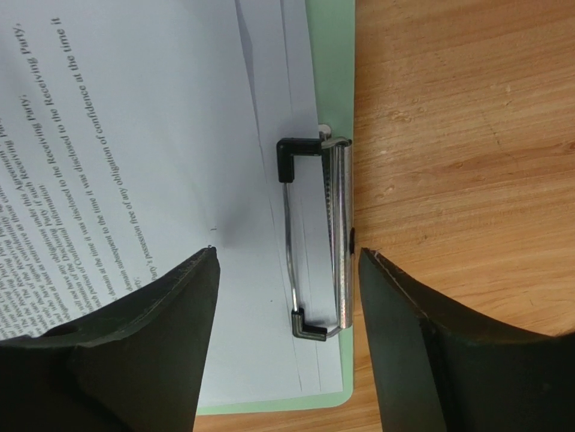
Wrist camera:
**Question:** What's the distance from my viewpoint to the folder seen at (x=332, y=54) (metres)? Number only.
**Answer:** 0.127

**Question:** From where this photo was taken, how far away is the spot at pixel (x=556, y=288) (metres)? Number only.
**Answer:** 0.179

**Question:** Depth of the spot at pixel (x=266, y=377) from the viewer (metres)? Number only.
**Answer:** 0.204

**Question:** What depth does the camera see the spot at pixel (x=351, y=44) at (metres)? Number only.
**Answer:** 0.125

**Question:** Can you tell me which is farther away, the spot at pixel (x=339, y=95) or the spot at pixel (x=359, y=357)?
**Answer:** spot at pixel (x=359, y=357)

